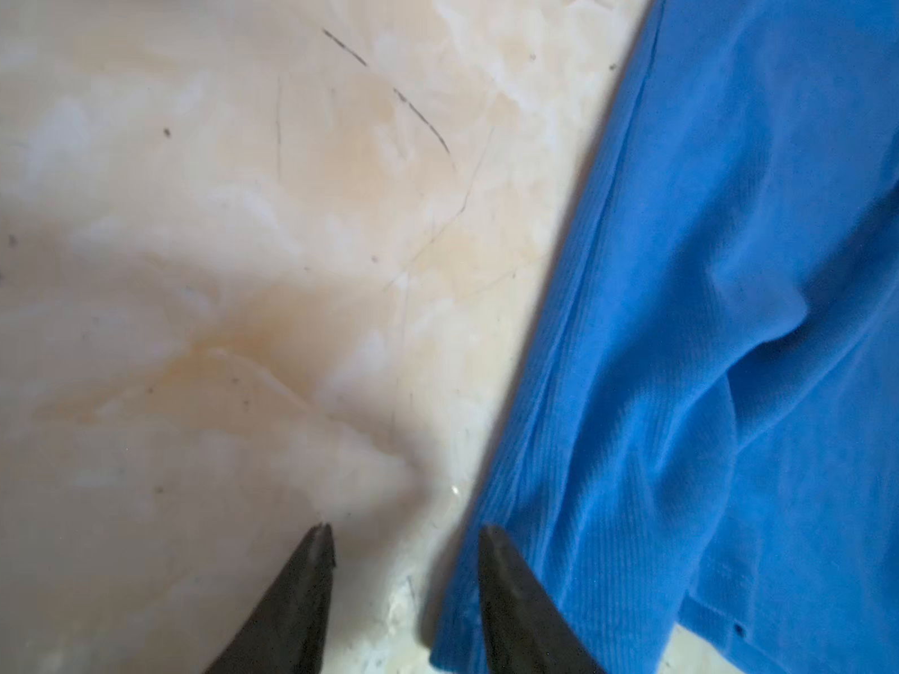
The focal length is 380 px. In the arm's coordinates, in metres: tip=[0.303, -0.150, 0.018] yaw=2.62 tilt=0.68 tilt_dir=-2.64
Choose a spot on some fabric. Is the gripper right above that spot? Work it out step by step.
Fabric: pixel (732, 350)
Spot straight below the gripper: (382, 533)
Error right in the picture ≈ 0.122 m
Error up in the picture ≈ 0.048 m
Picture right, in the arm's axes = (cos(yaw), sin(yaw)) = (cos(2.62), sin(2.62)) = (-0.867, 0.498)
Picture up, in the arm's axes = (-sin(yaw), cos(yaw)) = (-0.498, -0.867)
Move = error right × picture right + error up × picture up = 0.122 × (-0.867, 0.498) + 0.048 × (-0.498, -0.867) = (-0.130, 0.019) m
Target = tip + move = (0.303, -0.150) + (-0.130, 0.019) = (0.173, -0.131) m
Length of the move = √((-0.130)² + 0.019²) = 0.131 m
Lined up (within 0.02 m)? 0.131 ≥ 0.02, so no
